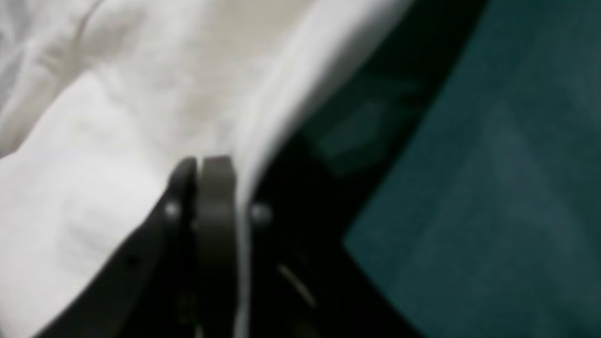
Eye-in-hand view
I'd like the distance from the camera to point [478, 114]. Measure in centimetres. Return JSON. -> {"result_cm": 10.6}
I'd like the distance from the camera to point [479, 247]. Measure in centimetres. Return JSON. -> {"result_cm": 10.4}
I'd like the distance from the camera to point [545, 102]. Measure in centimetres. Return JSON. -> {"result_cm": 10.0}
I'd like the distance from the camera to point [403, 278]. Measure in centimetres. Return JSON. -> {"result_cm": 11.0}
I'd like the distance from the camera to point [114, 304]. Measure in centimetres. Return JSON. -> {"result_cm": 6.7}
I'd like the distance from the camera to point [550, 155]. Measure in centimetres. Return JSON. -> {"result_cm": 9.9}
